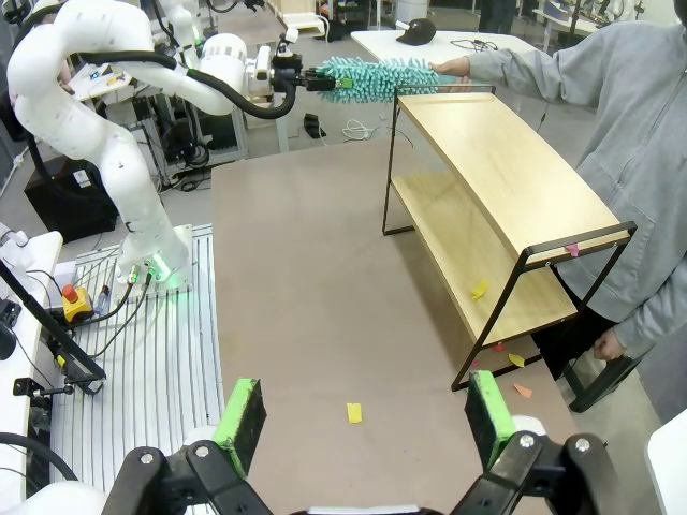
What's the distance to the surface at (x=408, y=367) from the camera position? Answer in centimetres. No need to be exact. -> It's 68 centimetres away.
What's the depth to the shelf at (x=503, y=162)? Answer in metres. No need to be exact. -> 0.50 metres from the camera.
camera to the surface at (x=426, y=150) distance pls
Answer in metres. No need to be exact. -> That's 1.14 metres.
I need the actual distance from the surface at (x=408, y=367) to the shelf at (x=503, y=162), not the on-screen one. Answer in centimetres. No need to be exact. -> It comes to 39 centimetres.
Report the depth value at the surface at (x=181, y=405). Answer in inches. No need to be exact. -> 30 inches.
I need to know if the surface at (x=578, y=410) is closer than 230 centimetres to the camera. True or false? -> true
